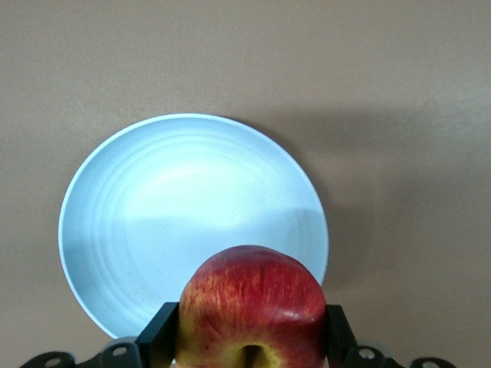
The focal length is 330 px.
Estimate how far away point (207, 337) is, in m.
0.126
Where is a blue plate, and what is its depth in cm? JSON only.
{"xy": [169, 212], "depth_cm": 25.8}
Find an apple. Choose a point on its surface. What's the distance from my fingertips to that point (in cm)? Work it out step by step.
Where the fingertips would meet: pixel (252, 329), depth ≈ 16.4 cm
Apple: pixel (251, 317), depth ≈ 12.5 cm
Forward = object depth - fingertip depth = 12.5 - 16.4 = -3.9 cm
Right of the fingertips ≈ 0.2 cm
Down from the fingertips ≈ -1.9 cm
Straight-line distance = sqrt(forward^2 + right^2 + down^2) = sqrt((-3.9)^2 + 0.2^2 + (-1.9)^2) = 4.3 cm
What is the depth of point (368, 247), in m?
0.278
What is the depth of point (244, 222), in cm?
26.1
